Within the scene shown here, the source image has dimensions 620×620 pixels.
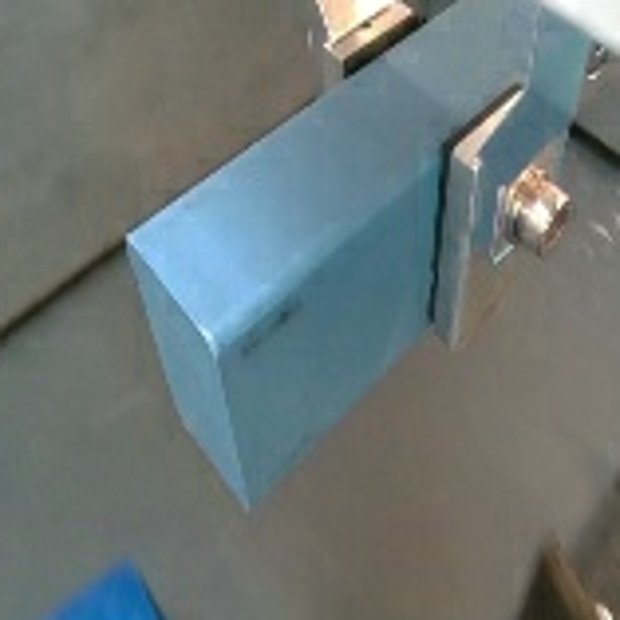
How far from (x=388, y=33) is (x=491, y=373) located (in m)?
0.175

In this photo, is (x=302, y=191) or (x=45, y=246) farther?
(x=45, y=246)

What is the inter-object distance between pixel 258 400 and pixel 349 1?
0.074 m

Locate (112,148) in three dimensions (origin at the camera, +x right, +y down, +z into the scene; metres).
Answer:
(-0.103, -0.063, 0.346)

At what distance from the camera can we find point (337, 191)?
0.398 ft

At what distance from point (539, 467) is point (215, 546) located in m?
0.143

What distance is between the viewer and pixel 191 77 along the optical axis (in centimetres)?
36.5

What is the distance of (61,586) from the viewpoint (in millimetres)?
256

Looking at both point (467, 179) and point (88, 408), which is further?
point (88, 408)

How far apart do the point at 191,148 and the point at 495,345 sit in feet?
0.620

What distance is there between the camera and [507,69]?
0.140 metres

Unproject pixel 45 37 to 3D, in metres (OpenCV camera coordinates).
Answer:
(-0.131, -0.101, 0.334)

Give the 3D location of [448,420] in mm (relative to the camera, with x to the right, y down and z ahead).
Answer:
(64, 38, 280)

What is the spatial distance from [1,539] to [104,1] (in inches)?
8.24

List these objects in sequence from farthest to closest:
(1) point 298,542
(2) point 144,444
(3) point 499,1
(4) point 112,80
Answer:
(4) point 112,80 > (2) point 144,444 > (1) point 298,542 > (3) point 499,1

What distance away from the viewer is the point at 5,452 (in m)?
0.293

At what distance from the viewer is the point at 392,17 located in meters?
0.148

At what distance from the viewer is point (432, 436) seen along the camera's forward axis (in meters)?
0.276

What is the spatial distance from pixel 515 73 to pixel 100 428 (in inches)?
8.89

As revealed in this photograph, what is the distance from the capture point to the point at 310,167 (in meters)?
0.126

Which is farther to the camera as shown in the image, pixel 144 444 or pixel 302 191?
pixel 144 444

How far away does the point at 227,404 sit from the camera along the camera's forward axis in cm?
11.3

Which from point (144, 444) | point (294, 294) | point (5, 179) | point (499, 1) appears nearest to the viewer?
point (294, 294)
